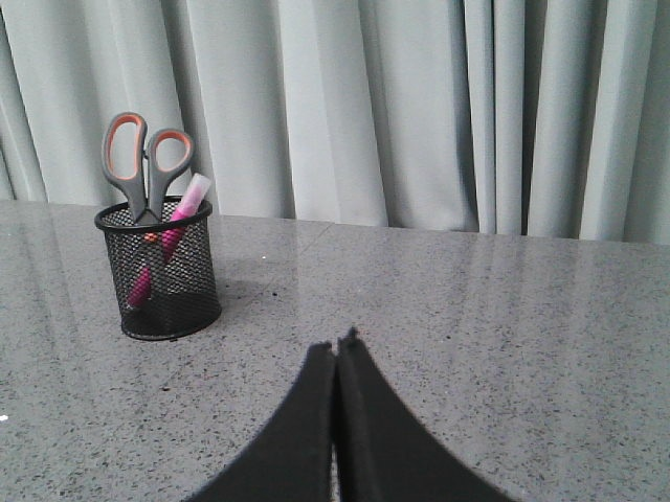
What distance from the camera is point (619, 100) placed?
538 millimetres

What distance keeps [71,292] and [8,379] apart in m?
0.147

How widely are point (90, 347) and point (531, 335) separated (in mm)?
345

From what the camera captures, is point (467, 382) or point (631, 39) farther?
point (631, 39)

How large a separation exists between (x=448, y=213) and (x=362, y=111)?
175 mm

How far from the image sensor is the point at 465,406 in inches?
12.73

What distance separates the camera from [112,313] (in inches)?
18.06

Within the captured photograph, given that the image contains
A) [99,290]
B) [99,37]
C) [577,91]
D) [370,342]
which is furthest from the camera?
[99,37]

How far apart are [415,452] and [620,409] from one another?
302mm

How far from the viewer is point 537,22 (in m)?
0.561

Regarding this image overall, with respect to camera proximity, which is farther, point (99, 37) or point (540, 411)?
point (99, 37)

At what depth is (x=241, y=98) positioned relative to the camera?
67.6 cm

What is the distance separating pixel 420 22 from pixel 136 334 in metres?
0.456

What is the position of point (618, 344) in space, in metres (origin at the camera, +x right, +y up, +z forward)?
(0.207, -0.077, 0.383)

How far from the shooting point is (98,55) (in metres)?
0.752

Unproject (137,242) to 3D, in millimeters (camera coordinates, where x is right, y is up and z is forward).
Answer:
(-155, -1, 397)

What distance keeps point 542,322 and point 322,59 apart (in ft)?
1.276

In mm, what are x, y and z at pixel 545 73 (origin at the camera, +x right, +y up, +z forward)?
(226, 182, 563)

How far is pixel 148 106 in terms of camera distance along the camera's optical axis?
0.703 m

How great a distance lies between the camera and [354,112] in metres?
0.636

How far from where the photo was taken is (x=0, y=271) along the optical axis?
56.2cm

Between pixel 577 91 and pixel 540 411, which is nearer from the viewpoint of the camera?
pixel 540 411

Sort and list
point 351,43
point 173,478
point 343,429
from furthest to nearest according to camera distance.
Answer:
point 351,43
point 173,478
point 343,429
